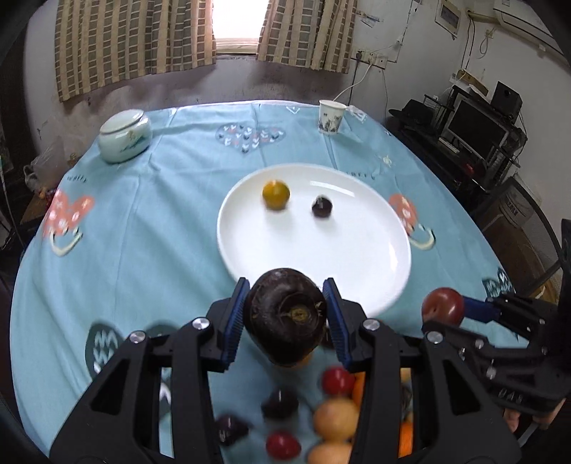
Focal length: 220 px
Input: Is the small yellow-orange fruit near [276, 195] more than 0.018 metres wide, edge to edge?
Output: Yes.
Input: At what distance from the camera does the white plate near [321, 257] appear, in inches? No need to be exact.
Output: 11 inches or so.
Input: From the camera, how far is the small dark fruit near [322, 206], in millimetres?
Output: 306 millimetres, roughly.
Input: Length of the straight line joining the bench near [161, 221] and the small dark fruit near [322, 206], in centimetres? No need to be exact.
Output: Straight line: 23 centimetres.
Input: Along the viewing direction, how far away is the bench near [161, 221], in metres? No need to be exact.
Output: Its depth is about 0.28 metres.
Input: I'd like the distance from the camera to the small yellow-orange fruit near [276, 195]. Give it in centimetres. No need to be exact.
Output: The small yellow-orange fruit near [276, 195] sits about 29 centimetres away.
